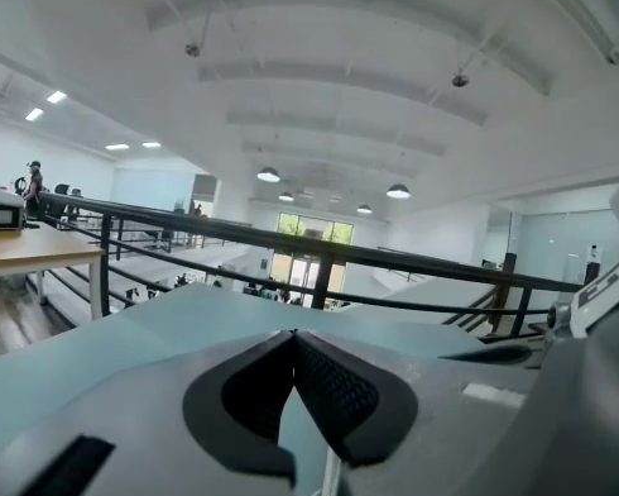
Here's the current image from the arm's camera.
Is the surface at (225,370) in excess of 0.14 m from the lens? no
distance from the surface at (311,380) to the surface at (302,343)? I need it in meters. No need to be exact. 0.02
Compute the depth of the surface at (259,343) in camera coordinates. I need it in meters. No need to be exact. 0.09
